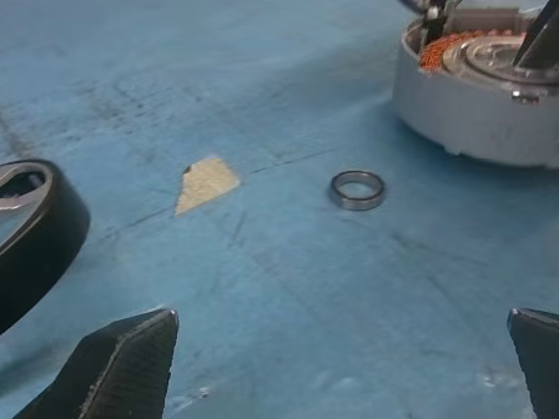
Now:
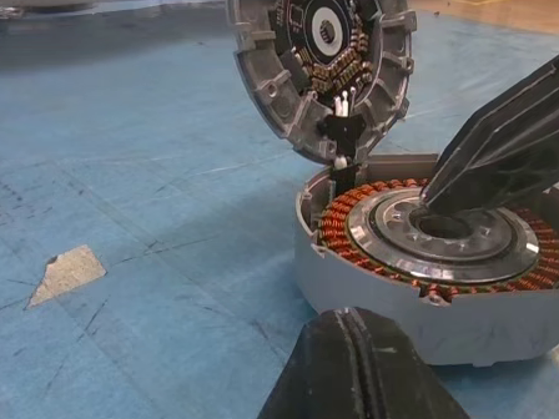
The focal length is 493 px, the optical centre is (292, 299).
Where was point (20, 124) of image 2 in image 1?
[121, 24]
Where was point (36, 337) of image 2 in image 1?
[189, 244]
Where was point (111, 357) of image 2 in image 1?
[264, 265]
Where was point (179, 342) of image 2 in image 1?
[325, 253]
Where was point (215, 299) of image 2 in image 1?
[353, 212]
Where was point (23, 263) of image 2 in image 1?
[159, 172]
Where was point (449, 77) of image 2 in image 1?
out of view
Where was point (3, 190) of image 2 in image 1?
[122, 96]
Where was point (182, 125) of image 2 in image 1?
[286, 24]
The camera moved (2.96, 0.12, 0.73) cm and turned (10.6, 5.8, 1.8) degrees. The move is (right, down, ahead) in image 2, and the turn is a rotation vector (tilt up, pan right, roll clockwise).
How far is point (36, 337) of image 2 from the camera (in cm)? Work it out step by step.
In image 1: (189, 244)
Lens distortion: small
Corrected for the turn = (189, 244) rotated by (-10.6, -5.8, -1.8) degrees = (136, 339)
Shift in x = 136 − 36 = 100 px
Pixels from centre = 136 − 292 = -156 px
Depth = (focal length × move right − pixels from centre × move ahead) ÷ shift = (493 × 2.96 − (-156) × 0.73) ÷ 100 = (1459.28 − (-113.88)) ÷ 100 = 1573.16 ÷ 100 = 15.7 cm
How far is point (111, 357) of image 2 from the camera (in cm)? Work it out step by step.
In image 1: (264, 265)
Lens distortion: small
Corrected for the turn = (264, 265) rotated by (-10.6, -5.8, -1.8) degrees = (213, 358)
Shift in x = 213 − 111 = 102 px
Pixels from centre = 213 − 292 = -79 px
Depth = (focal length × move right − pixels from centre × move ahead) ÷ shift = (493 × 2.96 − (-79) × 0.73) ÷ 102 = (1459.28 − (-57.67)) ÷ 102 = 1516.95 ÷ 102 = 14.9 cm
